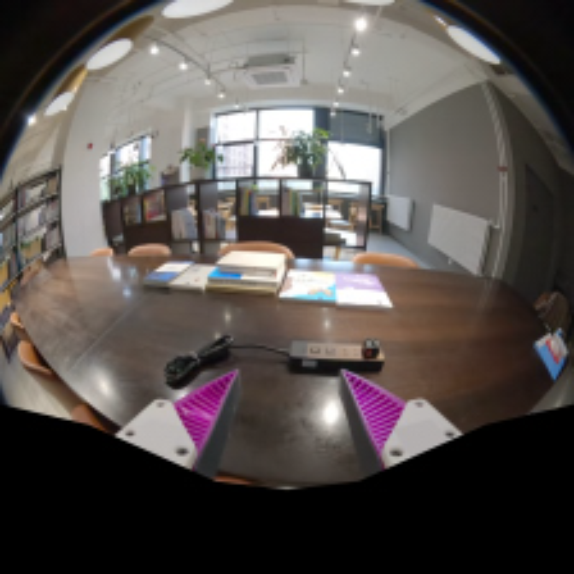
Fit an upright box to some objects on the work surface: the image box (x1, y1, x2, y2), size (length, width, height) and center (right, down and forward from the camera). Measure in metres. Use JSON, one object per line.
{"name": "black power strip", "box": [290, 341, 384, 372], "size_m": [0.206, 0.058, 0.049], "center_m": [0.110, 0.153, 0.472]}

